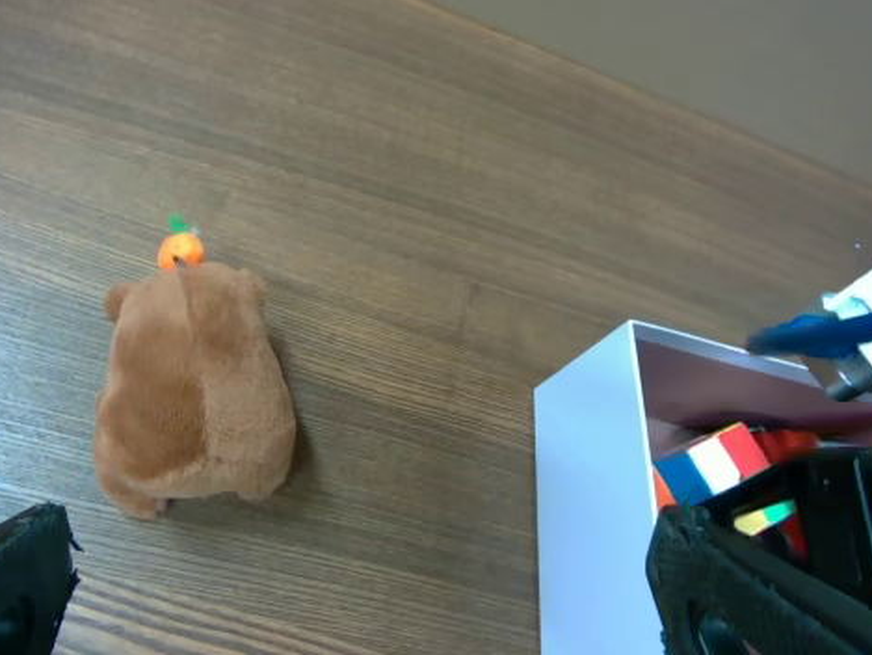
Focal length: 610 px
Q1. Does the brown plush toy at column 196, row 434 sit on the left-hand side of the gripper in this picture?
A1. yep

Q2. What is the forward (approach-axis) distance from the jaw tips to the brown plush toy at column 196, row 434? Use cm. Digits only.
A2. 10.8

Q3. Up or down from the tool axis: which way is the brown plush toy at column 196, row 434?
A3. down

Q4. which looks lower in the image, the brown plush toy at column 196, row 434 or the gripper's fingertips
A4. the gripper's fingertips

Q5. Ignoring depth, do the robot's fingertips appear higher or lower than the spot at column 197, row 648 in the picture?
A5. higher

